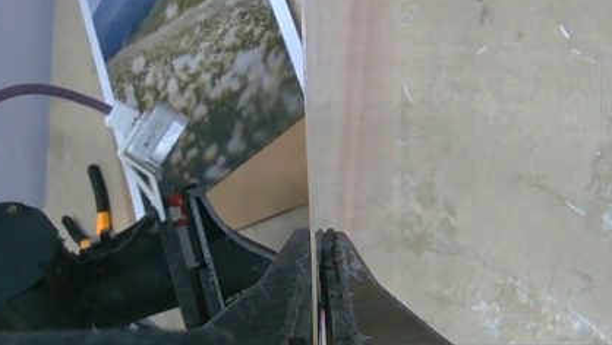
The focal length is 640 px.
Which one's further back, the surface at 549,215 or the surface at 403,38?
the surface at 403,38
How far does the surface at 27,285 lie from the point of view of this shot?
13.2in
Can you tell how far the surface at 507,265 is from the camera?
15.1in
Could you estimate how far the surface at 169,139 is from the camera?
16.3in
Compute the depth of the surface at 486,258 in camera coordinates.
15.5in
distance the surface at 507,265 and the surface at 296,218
7.2in
